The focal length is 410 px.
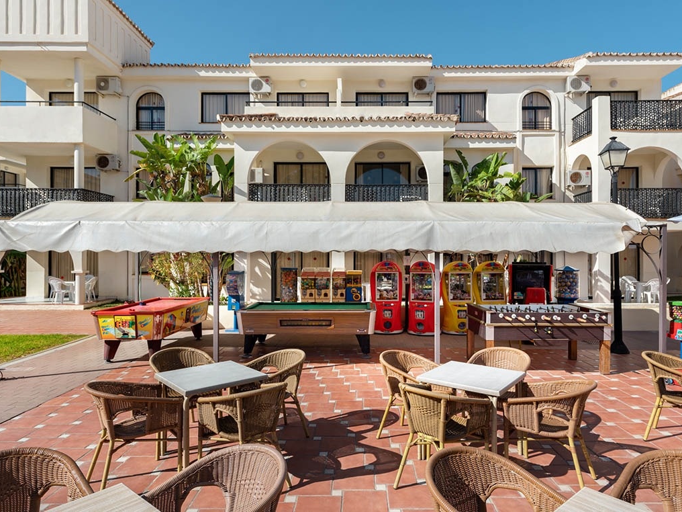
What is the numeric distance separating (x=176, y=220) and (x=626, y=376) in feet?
28.0

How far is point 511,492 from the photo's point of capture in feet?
12.6

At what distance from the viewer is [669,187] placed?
56.9 feet

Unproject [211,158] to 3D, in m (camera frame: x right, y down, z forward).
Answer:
(-5.42, -4.10, 17.26)

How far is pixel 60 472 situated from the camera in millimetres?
2641

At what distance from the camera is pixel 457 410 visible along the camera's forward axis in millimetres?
3946

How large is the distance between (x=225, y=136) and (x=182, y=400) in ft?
46.7

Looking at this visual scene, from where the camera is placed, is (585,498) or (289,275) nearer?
(585,498)

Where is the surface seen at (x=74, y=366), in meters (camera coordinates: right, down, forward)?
(-5.32, 2.21, 8.26)

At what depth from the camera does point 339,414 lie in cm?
567

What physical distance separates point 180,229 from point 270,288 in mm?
9133

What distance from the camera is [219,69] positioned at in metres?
17.9

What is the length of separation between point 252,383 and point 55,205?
20.0ft

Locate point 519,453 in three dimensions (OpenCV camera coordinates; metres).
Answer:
(1.98, 2.18, 4.49)

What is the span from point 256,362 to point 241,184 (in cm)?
1099

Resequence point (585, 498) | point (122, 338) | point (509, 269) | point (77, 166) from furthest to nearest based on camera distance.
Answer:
point (77, 166), point (509, 269), point (122, 338), point (585, 498)

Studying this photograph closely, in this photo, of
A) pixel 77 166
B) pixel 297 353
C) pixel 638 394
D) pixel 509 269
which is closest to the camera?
pixel 297 353

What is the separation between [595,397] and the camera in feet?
20.5

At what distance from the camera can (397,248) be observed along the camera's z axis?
6935 mm

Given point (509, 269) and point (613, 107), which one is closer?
point (509, 269)

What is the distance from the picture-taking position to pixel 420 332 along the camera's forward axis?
36.2 ft

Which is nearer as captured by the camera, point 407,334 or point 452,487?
point 452,487

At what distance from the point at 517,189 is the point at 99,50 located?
1693cm
